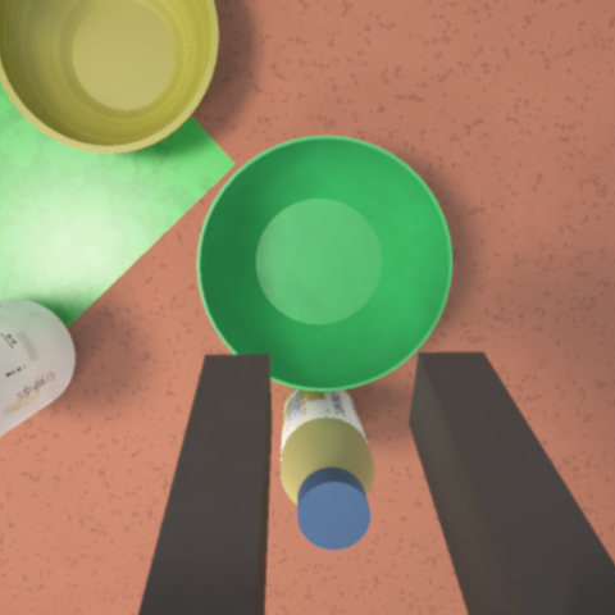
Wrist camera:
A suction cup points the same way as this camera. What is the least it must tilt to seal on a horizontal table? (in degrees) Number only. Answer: 8
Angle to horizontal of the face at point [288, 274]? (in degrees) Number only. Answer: 0
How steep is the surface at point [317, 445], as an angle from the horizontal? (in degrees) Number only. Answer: 69
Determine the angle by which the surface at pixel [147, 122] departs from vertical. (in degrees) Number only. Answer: 49
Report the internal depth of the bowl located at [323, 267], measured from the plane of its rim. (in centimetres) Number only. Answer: 5.4
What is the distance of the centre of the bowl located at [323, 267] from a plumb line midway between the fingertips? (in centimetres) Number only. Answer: 1.5
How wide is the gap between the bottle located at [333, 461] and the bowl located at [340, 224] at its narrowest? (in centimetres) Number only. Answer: 0.8
